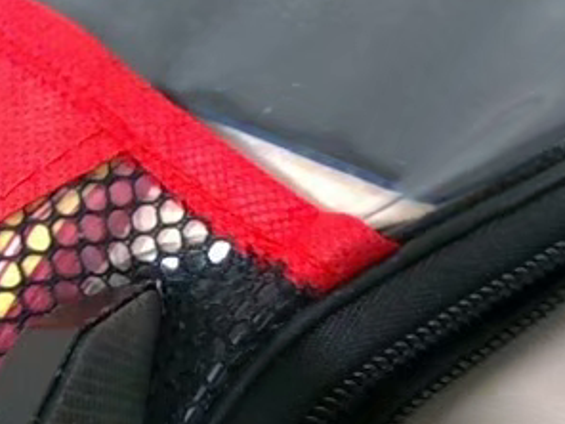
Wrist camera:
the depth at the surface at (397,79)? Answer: The distance between the lens and the surface at (397,79) is 11.3 cm.
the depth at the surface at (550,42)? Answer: The distance between the lens and the surface at (550,42) is 11.2 cm.
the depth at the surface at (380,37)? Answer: The distance between the lens and the surface at (380,37) is 11.7 cm.
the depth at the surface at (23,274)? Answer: The distance between the lens and the surface at (23,274) is 10.7 cm.
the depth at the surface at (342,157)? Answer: The distance between the lens and the surface at (342,157) is 11.1 cm.
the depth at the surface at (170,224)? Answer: The distance between the lens and the surface at (170,224) is 11.0 cm.
